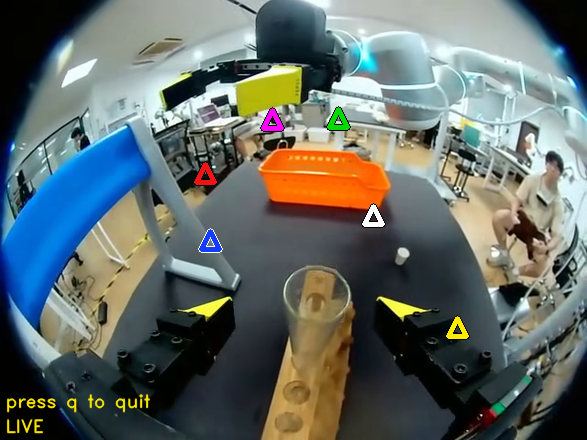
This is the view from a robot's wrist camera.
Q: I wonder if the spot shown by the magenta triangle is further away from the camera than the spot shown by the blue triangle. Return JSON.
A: {"estimate": true}
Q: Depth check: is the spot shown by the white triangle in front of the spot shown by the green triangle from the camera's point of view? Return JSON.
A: {"estimate": true}
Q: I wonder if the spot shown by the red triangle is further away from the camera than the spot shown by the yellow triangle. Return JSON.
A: {"estimate": true}
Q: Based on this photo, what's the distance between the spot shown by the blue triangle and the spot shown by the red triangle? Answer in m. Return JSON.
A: {"estimate_m": 2.2}
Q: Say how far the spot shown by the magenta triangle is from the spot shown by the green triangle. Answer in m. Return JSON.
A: {"estimate_m": 1.0}
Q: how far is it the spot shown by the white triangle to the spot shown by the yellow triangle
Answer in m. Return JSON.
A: {"estimate_m": 0.3}
